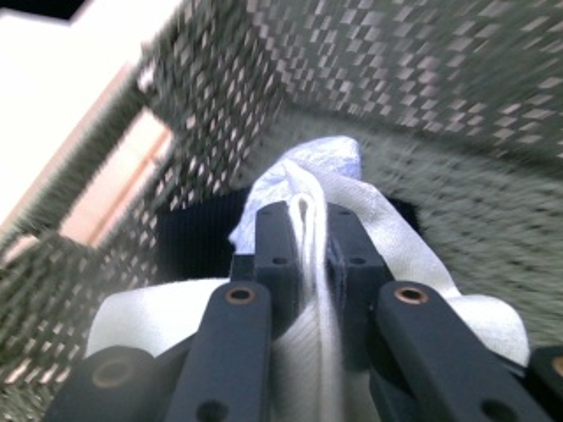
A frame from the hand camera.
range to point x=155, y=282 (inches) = 10
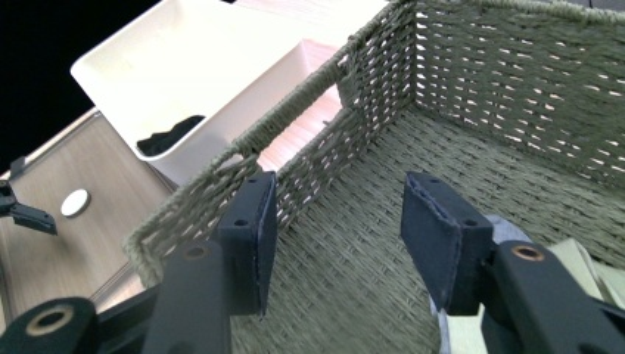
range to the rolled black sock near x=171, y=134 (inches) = 12
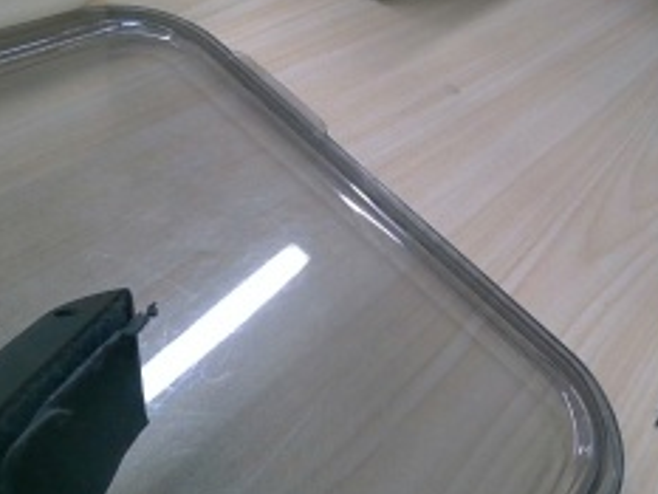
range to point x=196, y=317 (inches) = 6
